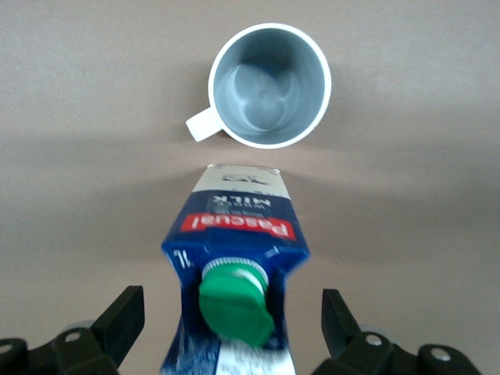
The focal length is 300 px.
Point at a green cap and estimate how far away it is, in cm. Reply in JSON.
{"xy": [235, 303], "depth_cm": 14.4}
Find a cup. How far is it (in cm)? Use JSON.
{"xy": [269, 85], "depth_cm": 28.9}
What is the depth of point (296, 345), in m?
0.37
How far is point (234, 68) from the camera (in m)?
0.28
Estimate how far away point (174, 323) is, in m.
0.36
